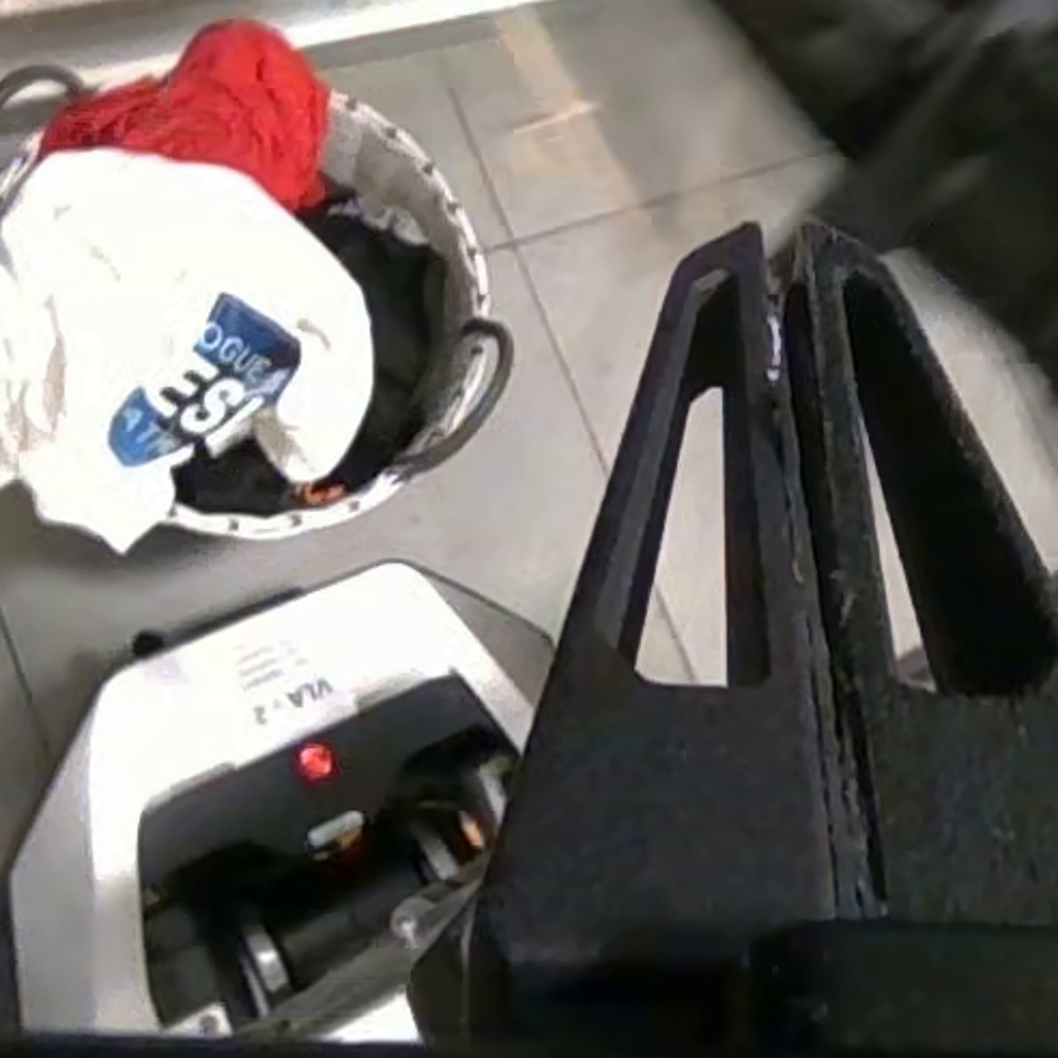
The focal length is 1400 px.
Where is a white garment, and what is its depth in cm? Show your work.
Position in the image: (160, 330)
Opposite edges: (79, 526), (242, 175)
Size in the image = √((242 − 79)² + (526 − 175)²) = 387 px
Physical size ≈ 27.1 cm
Depth = focal length × physical size / size in the image = 1400 × 27.1 / 387 = 98.0 cm
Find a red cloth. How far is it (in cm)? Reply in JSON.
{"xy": [235, 110], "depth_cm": 105.5}
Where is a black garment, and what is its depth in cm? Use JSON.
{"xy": [398, 272], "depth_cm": 113.2}
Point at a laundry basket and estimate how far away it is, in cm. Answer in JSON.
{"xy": [368, 158], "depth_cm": 116.7}
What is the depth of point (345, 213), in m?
1.16
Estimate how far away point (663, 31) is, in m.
1.73
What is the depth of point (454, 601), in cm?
116.8
